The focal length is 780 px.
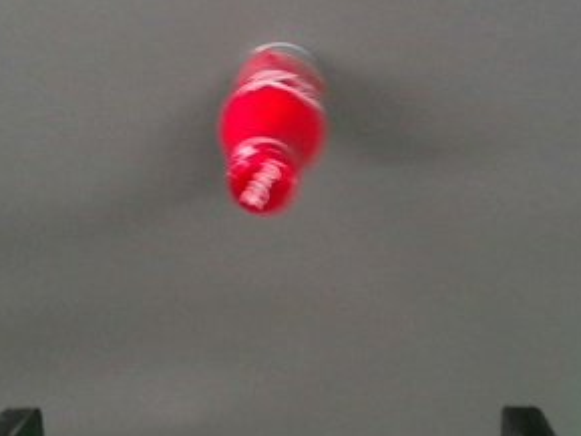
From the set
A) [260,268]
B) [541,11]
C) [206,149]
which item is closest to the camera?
[541,11]

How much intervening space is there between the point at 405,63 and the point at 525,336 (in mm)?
226

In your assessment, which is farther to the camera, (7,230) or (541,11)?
(7,230)

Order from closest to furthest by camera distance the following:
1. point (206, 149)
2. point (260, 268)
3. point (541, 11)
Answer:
point (541, 11)
point (206, 149)
point (260, 268)

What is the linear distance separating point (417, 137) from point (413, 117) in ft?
0.047

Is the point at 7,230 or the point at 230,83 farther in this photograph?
the point at 7,230

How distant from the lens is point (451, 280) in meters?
0.555

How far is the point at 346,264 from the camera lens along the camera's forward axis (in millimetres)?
552

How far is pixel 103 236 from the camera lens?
54.3 centimetres

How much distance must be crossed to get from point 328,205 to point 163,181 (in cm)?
11.3

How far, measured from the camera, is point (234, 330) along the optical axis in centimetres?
57.2

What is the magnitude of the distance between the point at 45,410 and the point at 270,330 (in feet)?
0.599

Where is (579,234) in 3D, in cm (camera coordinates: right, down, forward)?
(20.4, 1.1, 54.1)

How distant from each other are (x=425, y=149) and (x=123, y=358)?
26.7 cm

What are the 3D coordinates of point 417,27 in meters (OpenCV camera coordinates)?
(0.081, -0.122, 0.486)

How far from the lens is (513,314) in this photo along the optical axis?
1.856 feet

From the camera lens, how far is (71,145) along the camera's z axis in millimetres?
518

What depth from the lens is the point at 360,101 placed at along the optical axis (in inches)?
19.88

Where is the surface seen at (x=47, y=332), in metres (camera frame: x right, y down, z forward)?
(-0.175, 0.082, 0.572)

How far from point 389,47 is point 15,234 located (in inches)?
11.24

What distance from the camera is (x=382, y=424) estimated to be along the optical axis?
60.2cm

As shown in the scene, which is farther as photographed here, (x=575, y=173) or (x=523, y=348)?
(x=523, y=348)

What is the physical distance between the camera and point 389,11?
0.482 metres
